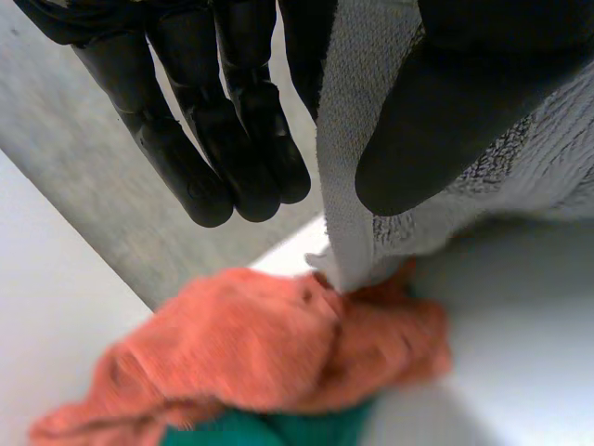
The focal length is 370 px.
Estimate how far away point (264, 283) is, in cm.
35.2
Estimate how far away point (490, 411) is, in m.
0.192
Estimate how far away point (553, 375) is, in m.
0.190
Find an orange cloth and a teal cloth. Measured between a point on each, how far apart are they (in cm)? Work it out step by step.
Orange cloth: at (246, 339), depth ≈ 24.0 cm
Teal cloth: at (238, 427), depth ≈ 24.8 cm
Gap across the image ≈ 6.4 cm
Depth gap = 24.8 - 24.0 = 0.8 cm
Total distance = sqrt(gap across the image^2 + depth gap^2) = sqrt(6.4^2 + 0.8^2) = 6.4 cm
